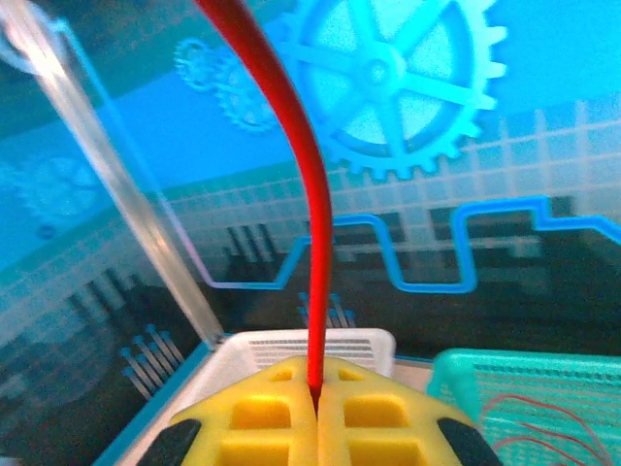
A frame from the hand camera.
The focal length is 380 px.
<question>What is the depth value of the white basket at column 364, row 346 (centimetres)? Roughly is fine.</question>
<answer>65 cm</answer>
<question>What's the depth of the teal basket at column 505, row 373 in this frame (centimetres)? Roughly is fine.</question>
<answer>51 cm</answer>
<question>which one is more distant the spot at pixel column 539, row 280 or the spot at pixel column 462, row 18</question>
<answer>The spot at pixel column 539, row 280</answer>
